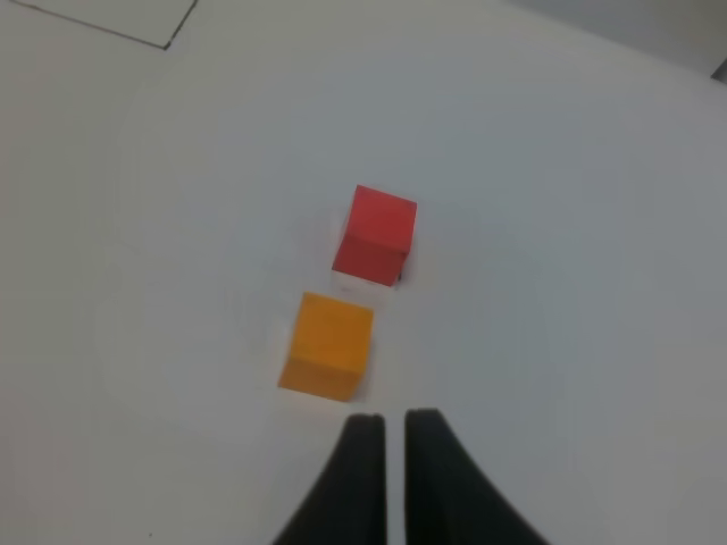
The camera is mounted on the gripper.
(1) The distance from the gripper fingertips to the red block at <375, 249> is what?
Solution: About 288 millimeters straight-line.
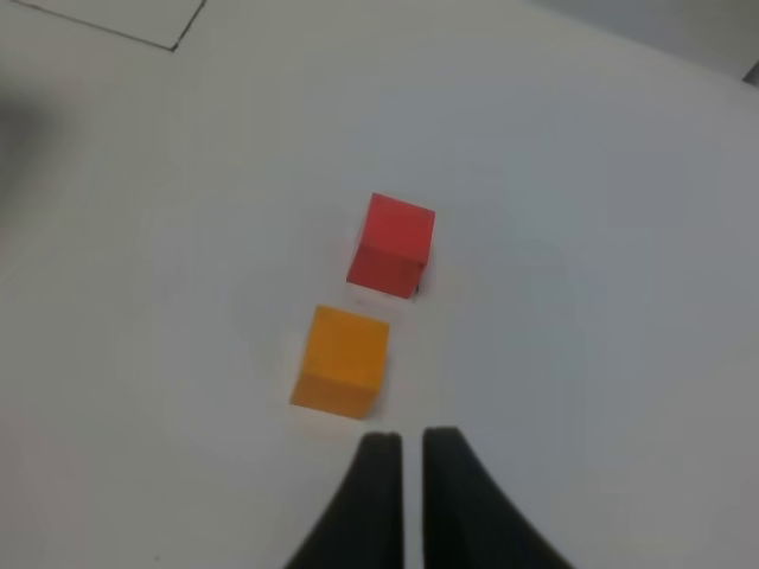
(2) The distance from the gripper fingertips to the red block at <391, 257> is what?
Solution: About 286 millimeters straight-line.
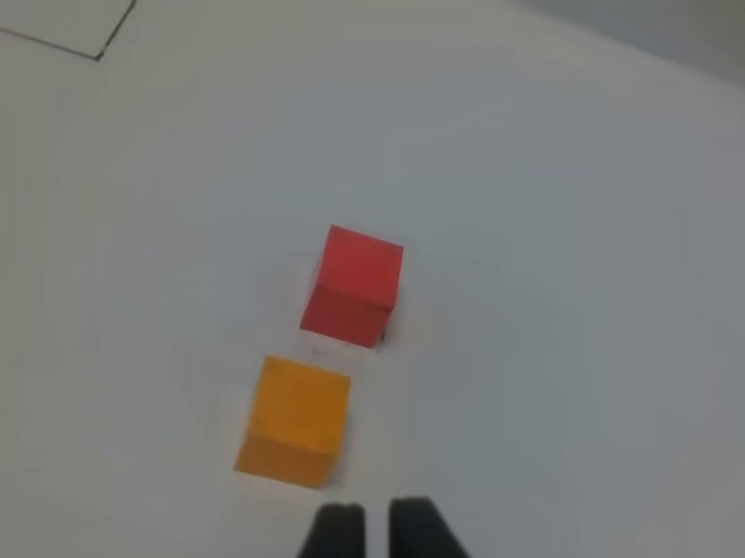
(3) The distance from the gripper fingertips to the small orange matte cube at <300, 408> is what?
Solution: About 237 millimeters straight-line.
